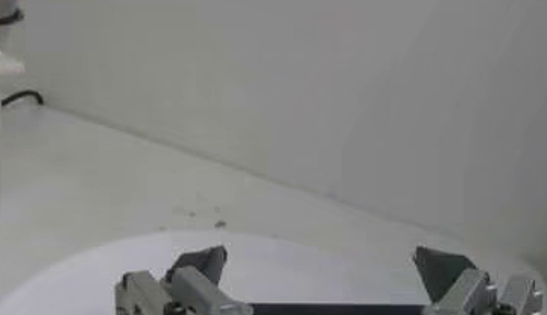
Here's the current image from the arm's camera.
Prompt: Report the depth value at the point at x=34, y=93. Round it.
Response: approximately 65cm

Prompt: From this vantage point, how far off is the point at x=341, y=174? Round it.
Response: approximately 59cm

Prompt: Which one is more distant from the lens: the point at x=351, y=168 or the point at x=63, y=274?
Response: the point at x=351, y=168

